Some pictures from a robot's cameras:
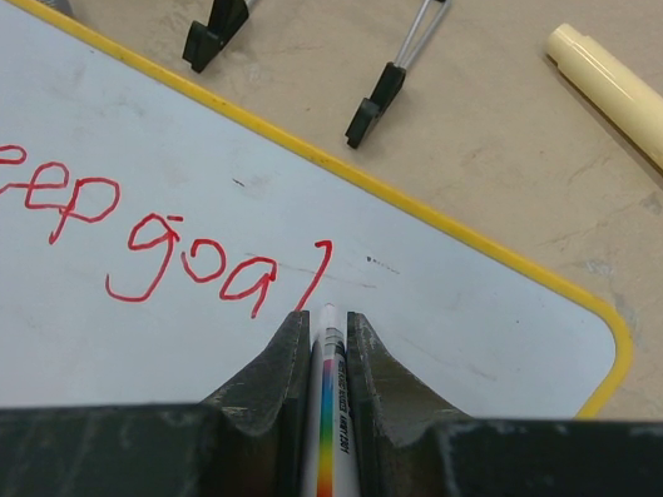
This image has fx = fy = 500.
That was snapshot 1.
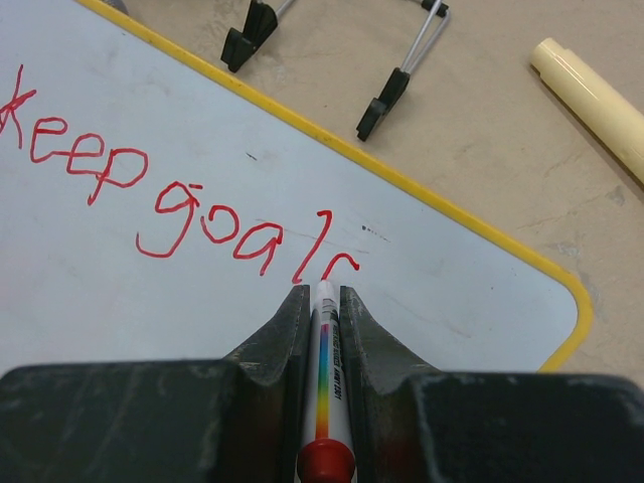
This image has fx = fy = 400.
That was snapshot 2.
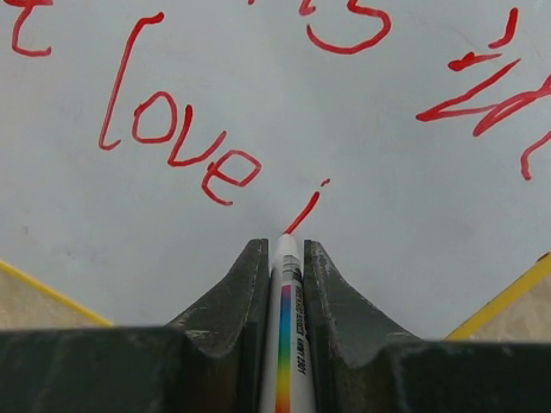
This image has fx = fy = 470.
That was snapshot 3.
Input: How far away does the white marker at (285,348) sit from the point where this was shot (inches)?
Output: 3.7 inches
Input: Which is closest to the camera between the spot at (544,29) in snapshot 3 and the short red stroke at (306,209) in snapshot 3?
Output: The spot at (544,29) in snapshot 3
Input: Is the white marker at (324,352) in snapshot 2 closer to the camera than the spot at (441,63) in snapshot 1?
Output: Yep
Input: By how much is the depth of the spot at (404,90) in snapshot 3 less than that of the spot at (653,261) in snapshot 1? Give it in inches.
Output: 8.0 inches
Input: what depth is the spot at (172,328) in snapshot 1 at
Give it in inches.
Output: 9.1 inches
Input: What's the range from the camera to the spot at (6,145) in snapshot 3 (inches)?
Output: 8.2 inches
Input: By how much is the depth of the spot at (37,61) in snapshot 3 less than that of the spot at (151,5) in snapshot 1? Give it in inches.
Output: 10.2 inches
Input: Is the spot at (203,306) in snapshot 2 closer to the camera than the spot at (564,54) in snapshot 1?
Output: Yep
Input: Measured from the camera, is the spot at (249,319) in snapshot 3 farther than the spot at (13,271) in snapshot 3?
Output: Nope
